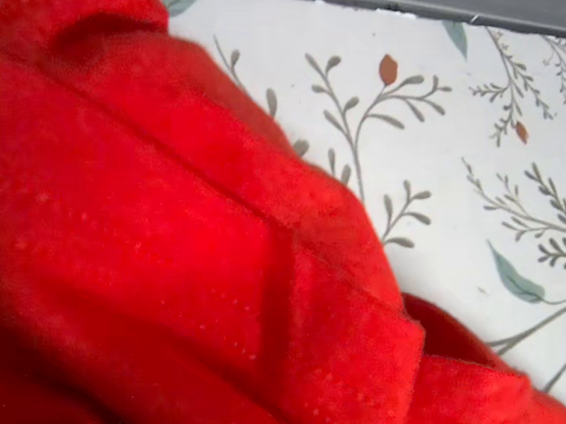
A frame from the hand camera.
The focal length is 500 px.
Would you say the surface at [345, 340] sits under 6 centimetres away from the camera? No.
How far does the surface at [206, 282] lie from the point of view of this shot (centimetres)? About 9.4 centimetres from the camera.
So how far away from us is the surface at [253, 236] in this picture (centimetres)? Close to 10.0 centimetres.
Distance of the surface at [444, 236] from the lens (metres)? Estimated at 0.164 metres.
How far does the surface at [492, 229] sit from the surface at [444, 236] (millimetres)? Roughly 23 millimetres in a straight line.
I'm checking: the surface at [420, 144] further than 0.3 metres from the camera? No.
